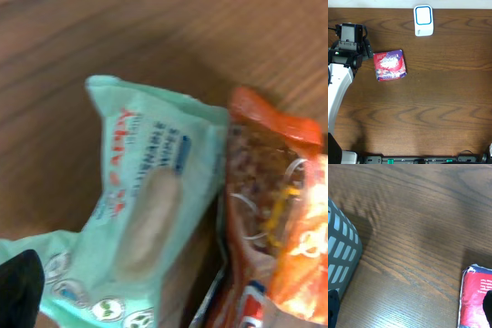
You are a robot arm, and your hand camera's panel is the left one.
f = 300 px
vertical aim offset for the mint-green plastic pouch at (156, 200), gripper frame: 0.011 m up.
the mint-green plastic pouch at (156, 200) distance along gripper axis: 0.025 m.
